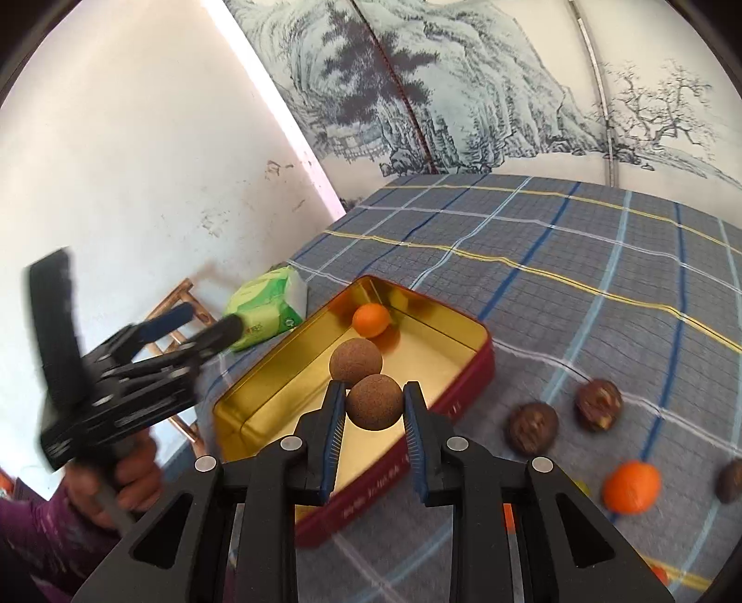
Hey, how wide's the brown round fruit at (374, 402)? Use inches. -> ~0.9 in
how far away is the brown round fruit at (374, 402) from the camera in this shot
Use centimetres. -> ~10.7 cm
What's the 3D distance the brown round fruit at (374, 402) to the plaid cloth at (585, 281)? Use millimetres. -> ~280 mm
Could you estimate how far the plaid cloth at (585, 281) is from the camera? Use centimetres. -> ~24.7 cm
